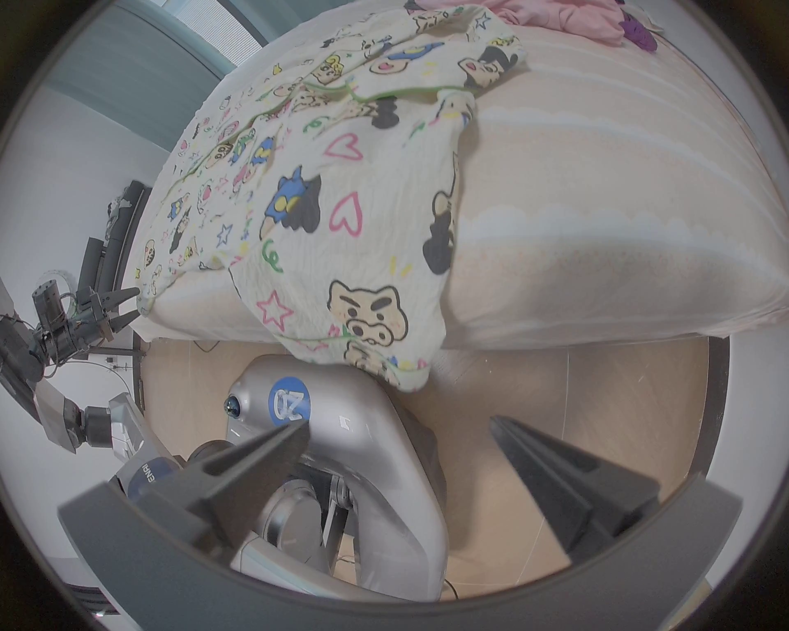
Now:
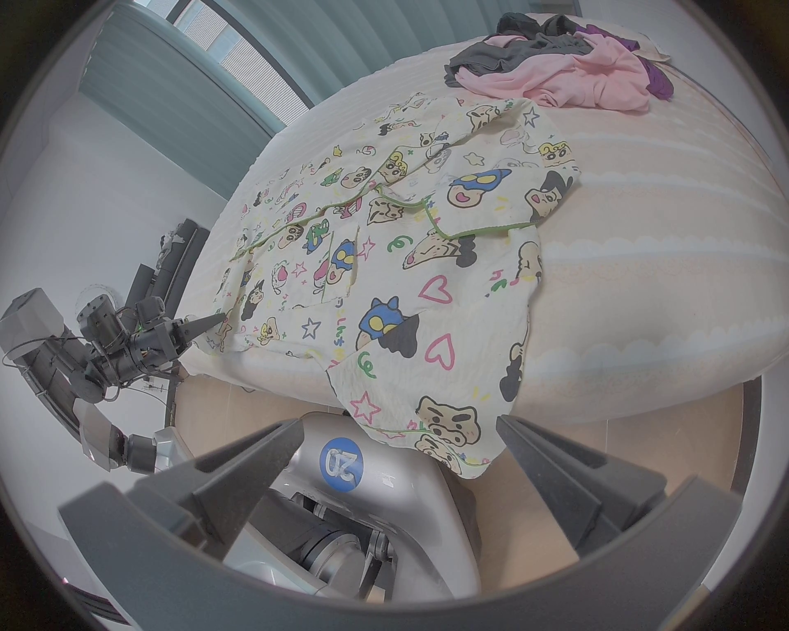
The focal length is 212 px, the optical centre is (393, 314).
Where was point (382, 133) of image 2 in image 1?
[325, 46]
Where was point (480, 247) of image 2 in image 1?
[403, 109]
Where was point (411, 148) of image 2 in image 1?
[350, 52]
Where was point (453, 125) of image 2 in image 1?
[398, 29]
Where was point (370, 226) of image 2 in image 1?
[291, 117]
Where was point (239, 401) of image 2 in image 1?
[199, 362]
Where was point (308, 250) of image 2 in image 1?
[232, 162]
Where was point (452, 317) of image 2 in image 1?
[360, 173]
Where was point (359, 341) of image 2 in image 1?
[263, 228]
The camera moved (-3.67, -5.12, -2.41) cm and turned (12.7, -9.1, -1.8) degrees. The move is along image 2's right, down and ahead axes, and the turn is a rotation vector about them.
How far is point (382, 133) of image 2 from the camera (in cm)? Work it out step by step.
Same point in image 1: (325, 46)
Lens distortion: too large to triangulate
Depth by eye ≈ 27.4 cm
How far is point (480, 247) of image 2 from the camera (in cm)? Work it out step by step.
Same point in image 1: (403, 109)
Lens distortion: too large to triangulate
Depth by eye ≈ 14.6 cm
